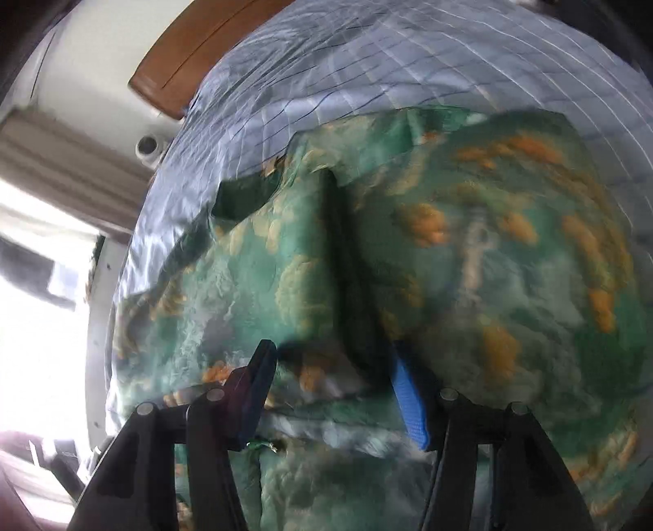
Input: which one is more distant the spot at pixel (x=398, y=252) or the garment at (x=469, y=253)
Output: The spot at pixel (x=398, y=252) is deeper.
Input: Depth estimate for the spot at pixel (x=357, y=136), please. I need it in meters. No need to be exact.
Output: Looks like 0.17m.
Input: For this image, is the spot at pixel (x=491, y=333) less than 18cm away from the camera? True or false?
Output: true
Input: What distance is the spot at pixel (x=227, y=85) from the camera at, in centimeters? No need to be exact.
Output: Around 73cm.
